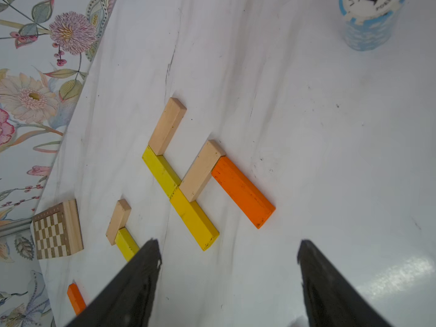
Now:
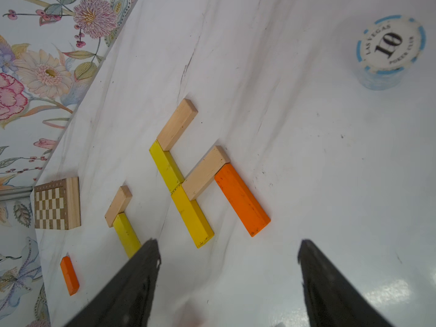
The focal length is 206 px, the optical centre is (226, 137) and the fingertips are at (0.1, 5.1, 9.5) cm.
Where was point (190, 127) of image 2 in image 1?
[181, 125]
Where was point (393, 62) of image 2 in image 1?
[380, 8]
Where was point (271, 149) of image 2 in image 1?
[266, 133]
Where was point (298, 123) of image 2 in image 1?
[290, 101]
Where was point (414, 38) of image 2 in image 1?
out of view
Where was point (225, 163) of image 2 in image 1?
[221, 156]
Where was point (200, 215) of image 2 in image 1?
[202, 215]
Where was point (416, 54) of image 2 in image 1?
out of view
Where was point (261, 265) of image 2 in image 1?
[271, 257]
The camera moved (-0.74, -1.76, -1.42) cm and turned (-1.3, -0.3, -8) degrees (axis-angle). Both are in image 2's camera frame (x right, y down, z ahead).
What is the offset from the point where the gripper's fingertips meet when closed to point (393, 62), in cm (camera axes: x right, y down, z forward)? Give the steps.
In image 1: (380, 8)
Lens distortion: small, but non-square pixels can throw off triangulation
Depth by eye ~ 14.7 cm
Right of the camera ~ 12.0 cm
Down from the camera ~ -5.0 cm
Offset = (right, down, depth) - fingertips = (12.0, -5.0, 14.7) - (0.1, 5.1, 9.5) = (11.9, -10.1, 5.2) cm
Would the fingertips close on that exact spot? no
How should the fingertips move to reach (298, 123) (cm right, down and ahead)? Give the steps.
In image 1: (290, 101)
Lens distortion: small
With the camera's turn undone = (290, 101) rotated by (1.3, 0.3, 8) degrees = (296, 106)
Shift in y = 106 - 123 = -17 px
Pixels from centre = 106 - 137 = -31 px
Depth = (focal length * move down - pixels from centre * move ahead) / shift = (206 * (-1.76) - (-31) * (-1.42)) / (-17) = (-362.56 - 44.02) / (-17) = -406.58 / (-17) = 23.9 cm
Right of the camera = (x - centre x) * depth / focal length = (298 - 226) * 23.9 / 206 = 8.4 cm
Down from the camera = (y - centre y) * depth / focal length = (123 - 137) * 23.9 / 206 = -1.6 cm
Offset = (right, down, depth) - fingertips = (8.4, -1.6, 23.9) - (0.1, 5.1, 9.5) = (8.3, -6.7, 14.4) cm
Would the fingertips close on that exact spot? no
